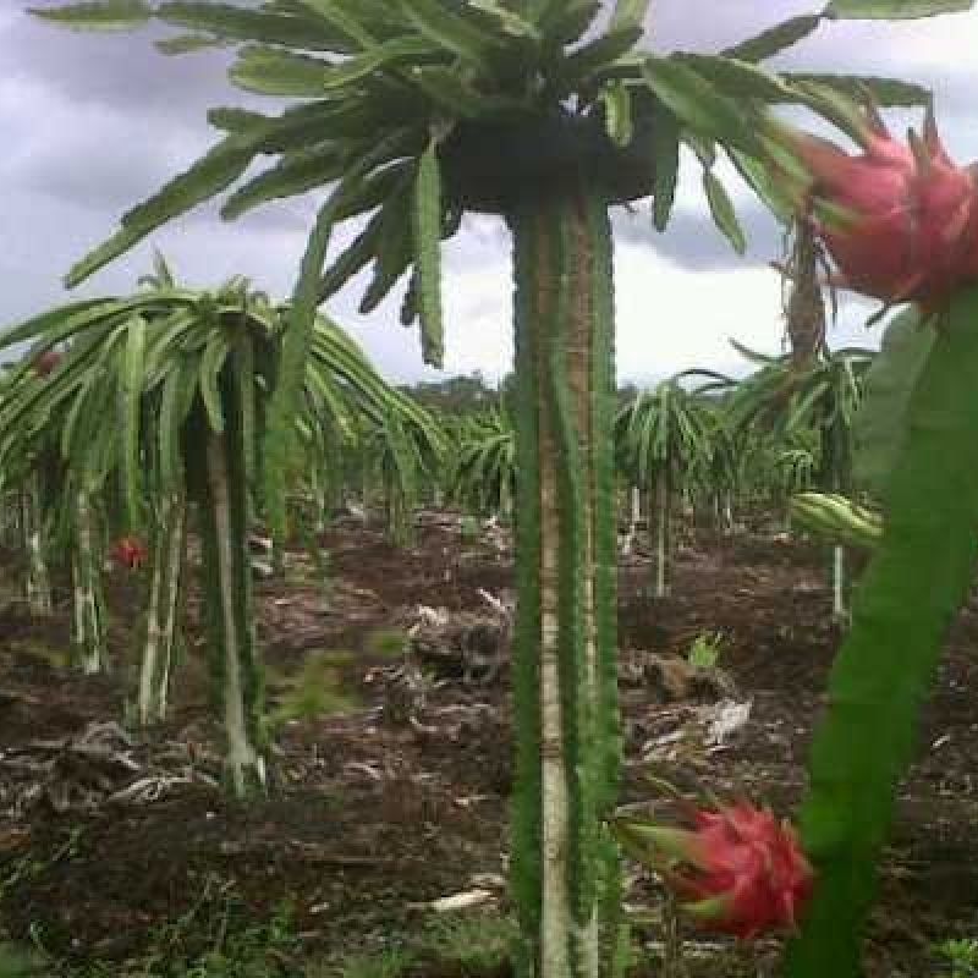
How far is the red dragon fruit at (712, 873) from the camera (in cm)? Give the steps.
Endpoints: (632, 852), (805, 853)
Real span ≈ 10.9 cm
Apparent span = √((805 - 632)² + (853 - 852)²) = 173 px
Focal length ≈ 1290 px
Distance = focal length × real span / apparent span = 1290 × 10.9 / 173 = 81.3 cm
